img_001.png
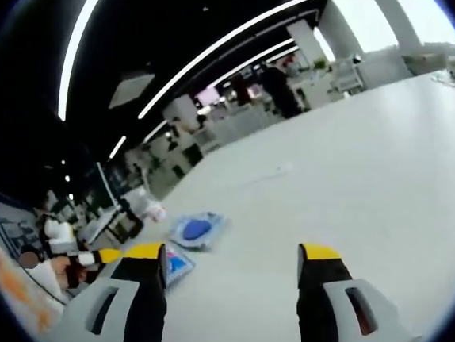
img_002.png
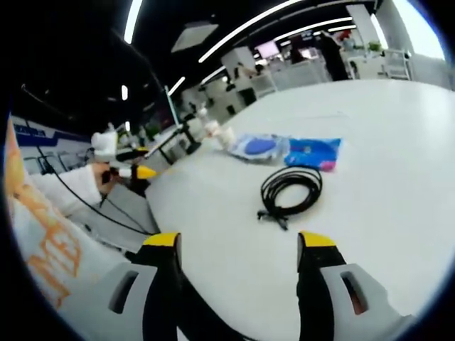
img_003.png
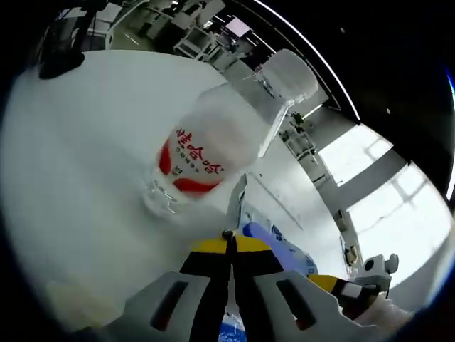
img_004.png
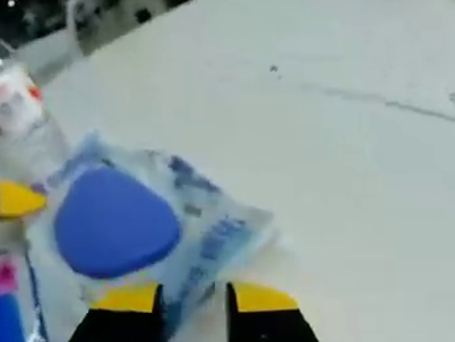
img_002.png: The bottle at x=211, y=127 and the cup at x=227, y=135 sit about 3 inches from each other.
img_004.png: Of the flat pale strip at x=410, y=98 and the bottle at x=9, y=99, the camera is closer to the bottle.
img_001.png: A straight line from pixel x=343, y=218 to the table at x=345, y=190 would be 3 inches long.
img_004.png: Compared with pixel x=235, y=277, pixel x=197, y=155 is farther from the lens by 3 inches.
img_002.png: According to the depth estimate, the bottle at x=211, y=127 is 22 inches from the camera.
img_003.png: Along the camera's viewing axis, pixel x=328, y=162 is 135 inches out.
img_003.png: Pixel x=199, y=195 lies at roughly 4 inches from the camera.
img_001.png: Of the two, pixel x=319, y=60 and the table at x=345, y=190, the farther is pixel x=319, y=60.
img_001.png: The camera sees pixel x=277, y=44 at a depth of 170 inches.
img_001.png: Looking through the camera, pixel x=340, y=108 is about 25 inches away.
